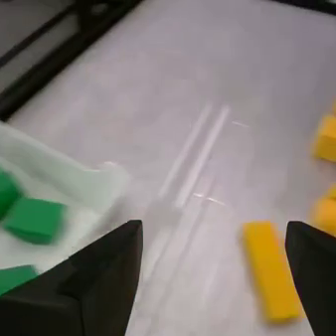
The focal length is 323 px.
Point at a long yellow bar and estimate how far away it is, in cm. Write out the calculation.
Location: (272, 268)
Edge pixels: (256, 222), (285, 324)
Apparent span = √((285 - 256)² + (324 - 222)²) = 106 px
Physical span ≈ 7.7 cm
Depth = focal length × physical span / apparent span = 323 × 7.7 / 106 = 23.5 cm
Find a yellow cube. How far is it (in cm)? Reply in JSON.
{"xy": [335, 138], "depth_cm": 30.3}
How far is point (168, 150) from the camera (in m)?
0.33
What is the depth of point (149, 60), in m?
0.42
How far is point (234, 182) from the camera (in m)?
0.31
